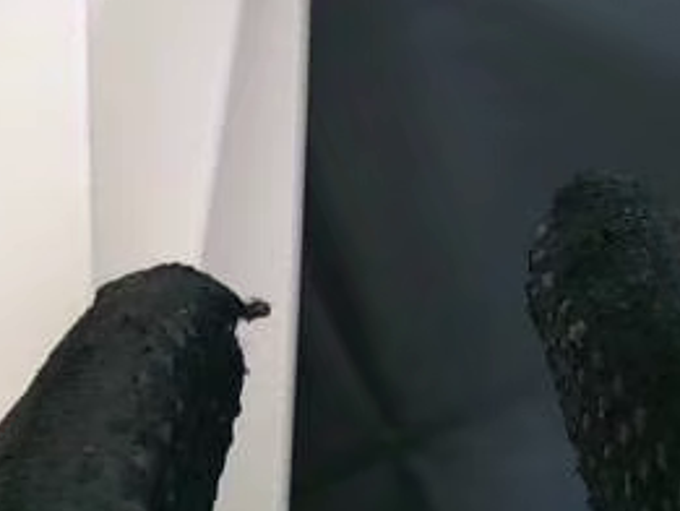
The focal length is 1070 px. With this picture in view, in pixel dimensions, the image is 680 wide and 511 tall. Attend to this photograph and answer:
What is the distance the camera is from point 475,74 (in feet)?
1.143

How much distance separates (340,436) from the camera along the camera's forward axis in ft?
0.779

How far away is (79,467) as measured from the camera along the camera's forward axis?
0.066 meters

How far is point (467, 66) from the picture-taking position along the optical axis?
0.352 meters

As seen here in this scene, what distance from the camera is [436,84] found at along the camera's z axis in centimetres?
34.9

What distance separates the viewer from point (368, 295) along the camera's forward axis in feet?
0.891

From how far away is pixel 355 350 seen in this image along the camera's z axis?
10.10 inches

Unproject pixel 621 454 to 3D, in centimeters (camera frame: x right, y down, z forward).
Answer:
(2.1, 1.5, 7.9)

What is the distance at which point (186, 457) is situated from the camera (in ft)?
0.248

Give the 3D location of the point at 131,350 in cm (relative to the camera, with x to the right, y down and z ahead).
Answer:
(-1.5, 0.7, 7.7)

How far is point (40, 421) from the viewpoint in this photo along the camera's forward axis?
0.229 feet
